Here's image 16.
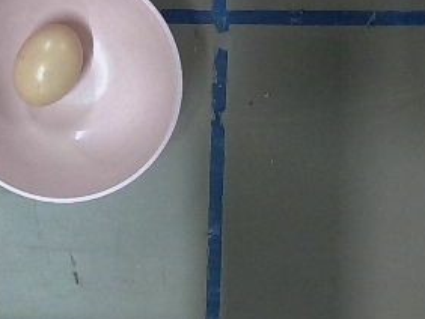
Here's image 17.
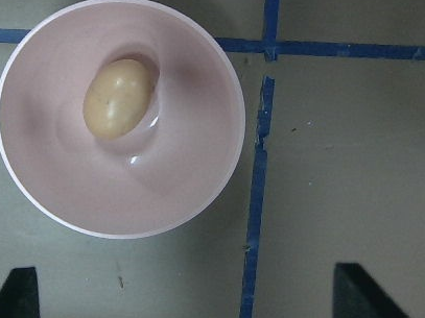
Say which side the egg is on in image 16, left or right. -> Left
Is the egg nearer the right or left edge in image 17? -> Left
